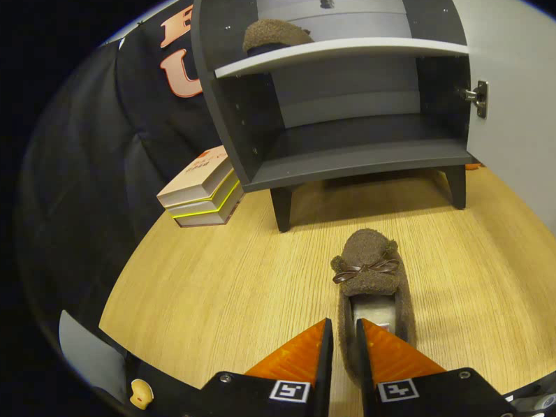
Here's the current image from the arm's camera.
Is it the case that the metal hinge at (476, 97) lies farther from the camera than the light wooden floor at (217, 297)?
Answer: no
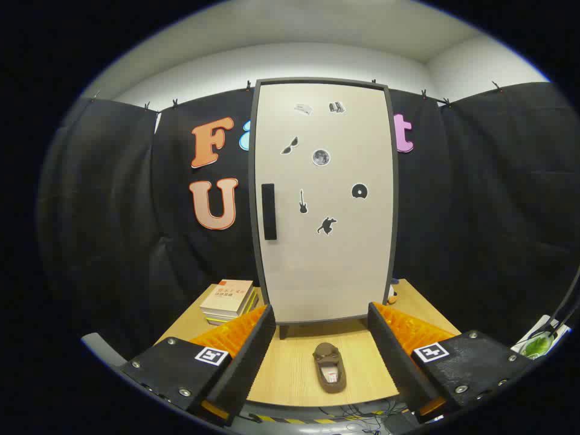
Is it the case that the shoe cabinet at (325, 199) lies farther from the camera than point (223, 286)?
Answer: no
